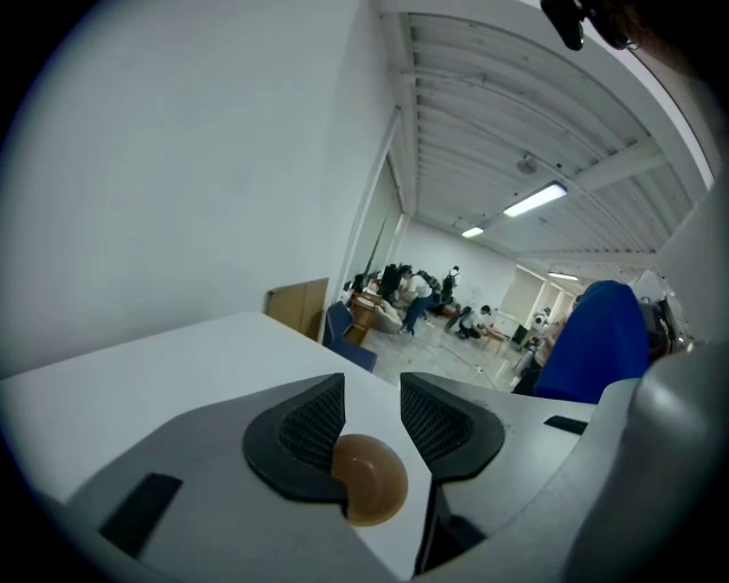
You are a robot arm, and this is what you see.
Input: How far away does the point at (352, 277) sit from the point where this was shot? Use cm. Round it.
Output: roughly 269 cm
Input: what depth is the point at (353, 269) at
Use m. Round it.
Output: roughly 2.63 m
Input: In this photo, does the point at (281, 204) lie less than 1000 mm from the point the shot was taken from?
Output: yes
